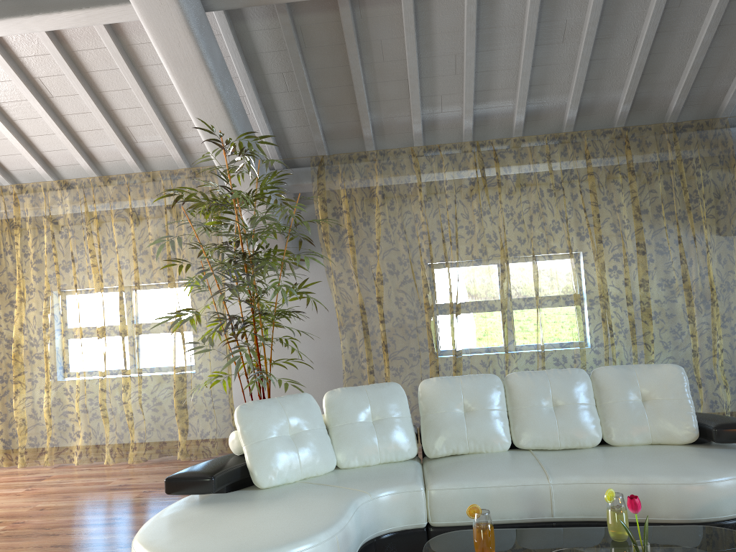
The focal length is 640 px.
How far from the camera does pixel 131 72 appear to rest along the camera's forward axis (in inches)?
189

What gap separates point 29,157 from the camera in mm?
5626

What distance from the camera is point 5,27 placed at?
418 centimetres

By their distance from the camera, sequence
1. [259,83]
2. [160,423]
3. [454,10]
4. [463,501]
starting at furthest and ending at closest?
1. [160,423]
2. [259,83]
3. [454,10]
4. [463,501]

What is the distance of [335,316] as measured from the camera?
6.37 metres

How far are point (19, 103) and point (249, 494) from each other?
155 inches

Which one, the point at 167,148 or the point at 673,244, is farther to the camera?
the point at 673,244

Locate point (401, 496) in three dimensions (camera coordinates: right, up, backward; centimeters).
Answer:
(16, -104, -300)

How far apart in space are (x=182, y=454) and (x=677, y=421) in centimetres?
1667

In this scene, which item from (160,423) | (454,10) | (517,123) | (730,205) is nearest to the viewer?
(454,10)

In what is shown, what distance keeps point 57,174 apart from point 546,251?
777 centimetres

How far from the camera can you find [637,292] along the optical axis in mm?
10198

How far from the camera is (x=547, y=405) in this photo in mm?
3459

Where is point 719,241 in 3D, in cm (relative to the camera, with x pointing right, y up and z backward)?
(573, 57, -1040)

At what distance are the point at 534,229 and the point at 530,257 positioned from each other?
19.2 inches

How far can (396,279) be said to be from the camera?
11636 millimetres

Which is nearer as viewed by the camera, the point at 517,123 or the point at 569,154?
the point at 517,123

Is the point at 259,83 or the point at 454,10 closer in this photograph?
the point at 454,10

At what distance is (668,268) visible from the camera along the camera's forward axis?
407 inches

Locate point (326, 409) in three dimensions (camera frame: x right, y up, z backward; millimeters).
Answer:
(-226, -728, -3481)

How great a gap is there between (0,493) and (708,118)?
6487mm

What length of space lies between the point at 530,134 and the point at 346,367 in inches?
273

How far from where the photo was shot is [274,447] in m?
3.15
